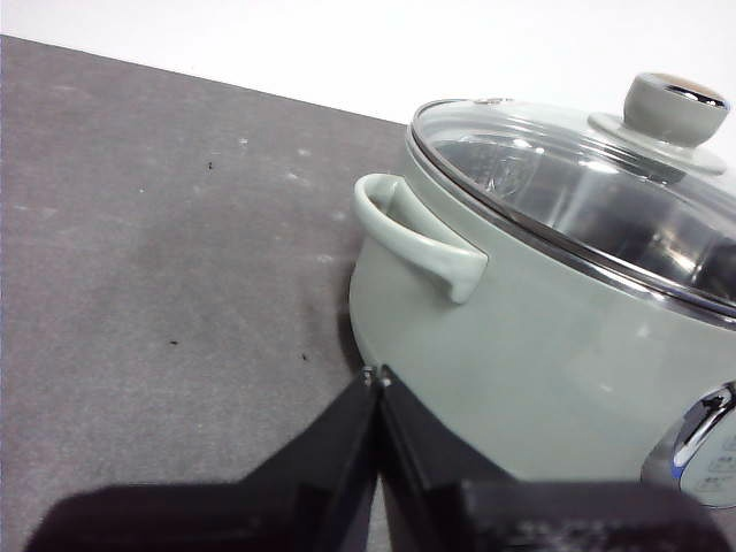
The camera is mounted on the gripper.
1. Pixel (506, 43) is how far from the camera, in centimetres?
75.5 cm.
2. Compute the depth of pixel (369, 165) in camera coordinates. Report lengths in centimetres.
60.1 cm.
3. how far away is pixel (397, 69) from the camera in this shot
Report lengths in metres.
0.751 m.
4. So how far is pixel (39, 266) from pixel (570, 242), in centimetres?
30.0 cm.
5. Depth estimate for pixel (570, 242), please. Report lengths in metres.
0.203 m.
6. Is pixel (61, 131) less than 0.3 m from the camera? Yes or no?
No.
